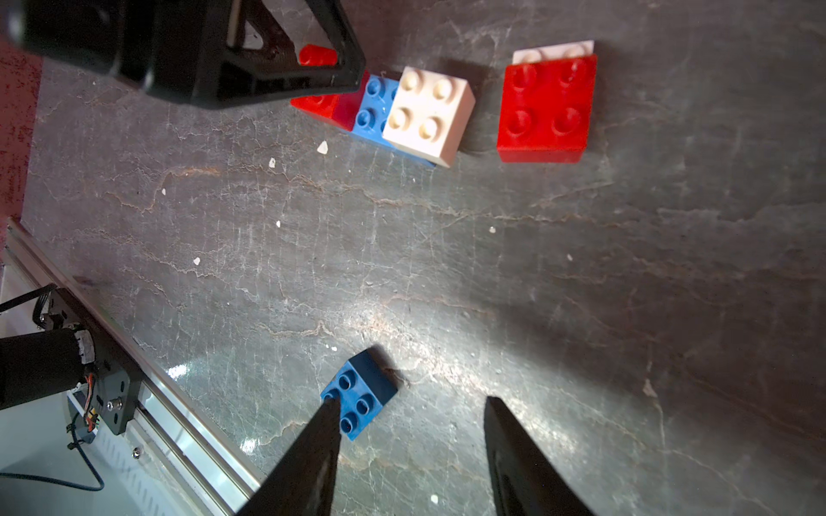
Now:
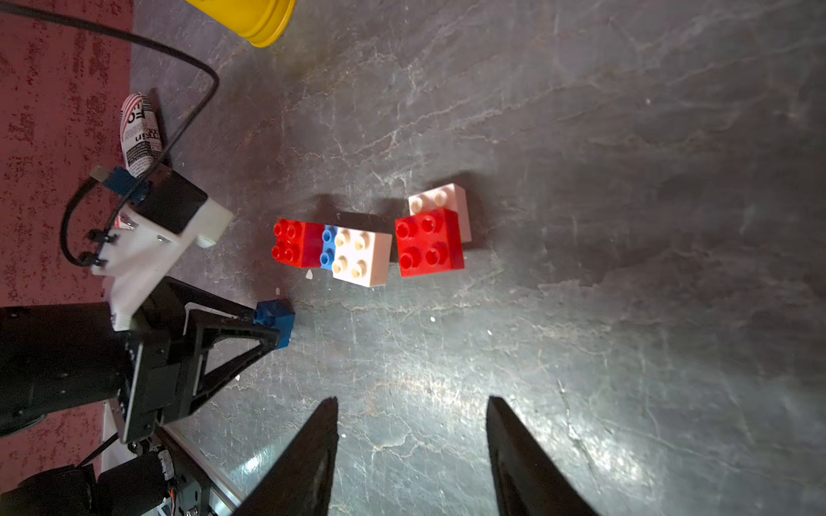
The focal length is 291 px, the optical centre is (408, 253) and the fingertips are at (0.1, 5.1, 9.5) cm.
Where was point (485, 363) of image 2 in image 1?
[553, 293]
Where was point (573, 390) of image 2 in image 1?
[665, 340]
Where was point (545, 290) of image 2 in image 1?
[666, 217]
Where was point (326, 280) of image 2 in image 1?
[346, 158]
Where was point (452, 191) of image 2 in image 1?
[589, 50]
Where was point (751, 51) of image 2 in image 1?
out of view
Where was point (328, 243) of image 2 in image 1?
[371, 99]
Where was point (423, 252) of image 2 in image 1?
[545, 115]
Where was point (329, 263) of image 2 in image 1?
[370, 125]
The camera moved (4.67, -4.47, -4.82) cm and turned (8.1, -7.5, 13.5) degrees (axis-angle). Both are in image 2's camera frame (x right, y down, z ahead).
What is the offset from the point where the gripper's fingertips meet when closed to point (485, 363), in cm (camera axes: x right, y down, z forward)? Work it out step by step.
In image 1: (553, 293)
Lens distortion: small
Without the rotation = (553, 293) rotated by (-8.1, 7.5, -13.5) degrees = (619, 297)
Disparity in x = 619 - 485 = 134 px
Pixels from centre = 619 - 408 = 211 px
Depth = (focal length * move right - pixels from centre * move ahead) / disparity = (291 * 4.67 - 211 * (-4.82)) / 134 = (1358.97 - (-1017.02)) / 134 = 2375.99 / 134 = 17.7 cm
Right of the camera ~ 4.8 cm
Down from the camera ~ 6.3 cm
Offset = (right, down, depth) - fingertips = (4.8, 6.3, 17.7) - (0.1, 5.1, 9.5) = (4.7, 1.2, 8.2) cm
Is that point where the fingertips would close? no
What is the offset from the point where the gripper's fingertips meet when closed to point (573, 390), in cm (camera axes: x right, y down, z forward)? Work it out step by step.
In image 1: (665, 340)
Lens distortion: small
Without the rotation = (665, 340) rotated by (-8.1, 7.5, -13.5) degrees = (778, 322)
Disparity in x = 778 - 573 = 205 px
Pixels from centre = 778 - 408 = 370 px
Depth = (focal length * move right - pixels from centre * move ahead) / disparity = (291 * 4.67 - 370 * (-4.82)) / 205 = (1358.97 - (-1783.4)) / 205 = 3142.37 / 205 = 15.3 cm
Right of the camera ~ 8.7 cm
Down from the camera ~ 6.7 cm
Offset = (right, down, depth) - fingertips = (8.7, 6.7, 15.3) - (0.1, 5.1, 9.5) = (8.6, 1.6, 5.8) cm
Is that point where the fingertips would close? no
